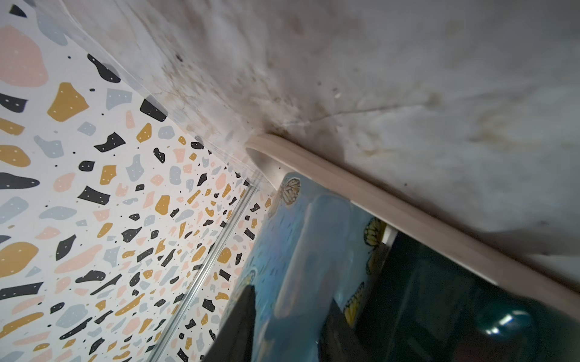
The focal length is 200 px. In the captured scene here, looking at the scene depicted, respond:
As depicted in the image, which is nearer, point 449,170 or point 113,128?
point 449,170

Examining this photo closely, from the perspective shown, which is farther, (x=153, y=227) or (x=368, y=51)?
(x=153, y=227)

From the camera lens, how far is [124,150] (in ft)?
1.32

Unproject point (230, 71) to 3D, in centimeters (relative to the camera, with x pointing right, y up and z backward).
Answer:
(-2.5, 4.5, -9.1)

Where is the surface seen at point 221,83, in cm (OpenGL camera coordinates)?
(-3.4, 4.7, -10.8)

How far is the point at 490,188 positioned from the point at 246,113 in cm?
11.6

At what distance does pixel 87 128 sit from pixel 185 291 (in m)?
0.70

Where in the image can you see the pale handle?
[313, 244]

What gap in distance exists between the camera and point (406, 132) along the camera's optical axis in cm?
6.1

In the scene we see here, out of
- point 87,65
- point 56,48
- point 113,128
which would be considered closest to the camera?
point 56,48

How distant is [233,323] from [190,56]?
11.1 cm

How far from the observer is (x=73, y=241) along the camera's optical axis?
1.296 ft

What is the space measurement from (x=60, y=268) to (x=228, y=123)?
49.5cm

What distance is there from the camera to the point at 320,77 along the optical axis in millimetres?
62

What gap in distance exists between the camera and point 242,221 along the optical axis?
2.931ft

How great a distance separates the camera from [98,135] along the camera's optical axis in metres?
0.35

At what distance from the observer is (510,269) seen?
0.279 feet

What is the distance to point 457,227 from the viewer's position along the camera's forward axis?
0.10m
